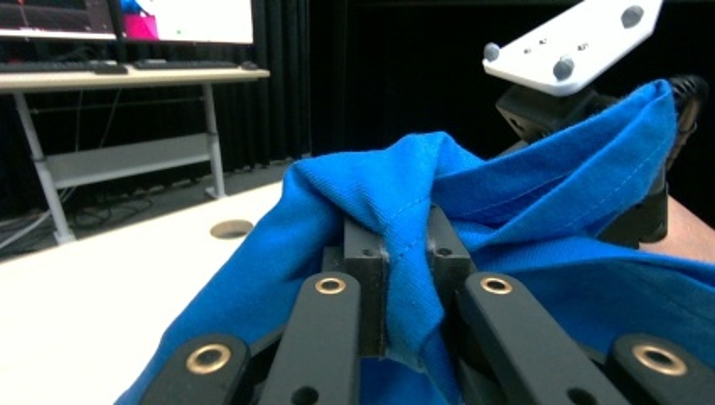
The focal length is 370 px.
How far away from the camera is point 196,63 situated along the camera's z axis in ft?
5.72

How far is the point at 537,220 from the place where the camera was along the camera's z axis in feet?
0.30

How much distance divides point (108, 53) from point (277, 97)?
1.03 meters

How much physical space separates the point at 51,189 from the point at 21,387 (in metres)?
1.73

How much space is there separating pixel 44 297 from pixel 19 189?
2.00 meters

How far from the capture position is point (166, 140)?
189.4cm

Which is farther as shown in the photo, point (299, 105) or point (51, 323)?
point (299, 105)

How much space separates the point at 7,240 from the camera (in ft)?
5.29

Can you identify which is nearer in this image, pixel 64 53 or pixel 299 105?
pixel 64 53

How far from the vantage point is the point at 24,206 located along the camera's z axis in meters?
1.80

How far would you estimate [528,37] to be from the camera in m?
0.16

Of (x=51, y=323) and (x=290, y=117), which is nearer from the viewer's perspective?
(x=51, y=323)

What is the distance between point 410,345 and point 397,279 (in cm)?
1.4

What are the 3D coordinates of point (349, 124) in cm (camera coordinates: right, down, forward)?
(-3.4, -35.1, 163.8)

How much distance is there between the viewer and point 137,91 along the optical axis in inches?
73.77

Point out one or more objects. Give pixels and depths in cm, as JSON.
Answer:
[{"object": "blue cloth", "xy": [397, 210], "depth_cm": 9.0}]

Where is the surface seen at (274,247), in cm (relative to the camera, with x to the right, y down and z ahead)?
(-2.2, 1.2, 9.7)

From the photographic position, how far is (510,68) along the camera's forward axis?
153 millimetres
